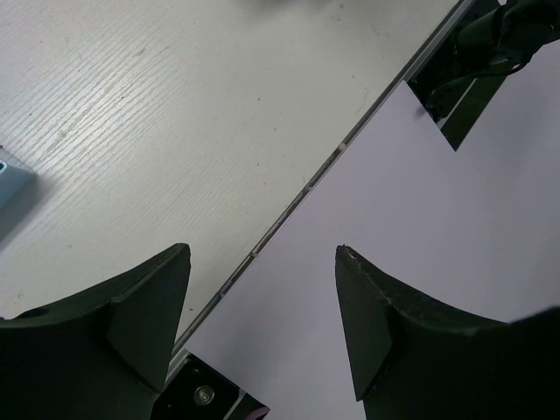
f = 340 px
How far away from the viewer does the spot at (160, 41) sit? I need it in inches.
12.8 inches
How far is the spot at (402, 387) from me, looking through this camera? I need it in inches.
2.8 inches
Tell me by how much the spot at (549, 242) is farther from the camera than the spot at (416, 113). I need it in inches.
4.4 inches
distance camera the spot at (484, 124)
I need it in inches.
19.3 inches
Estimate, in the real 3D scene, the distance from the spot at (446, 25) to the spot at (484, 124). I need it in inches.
5.8 inches
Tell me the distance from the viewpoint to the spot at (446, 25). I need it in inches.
18.0 inches
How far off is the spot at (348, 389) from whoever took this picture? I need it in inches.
16.1 inches
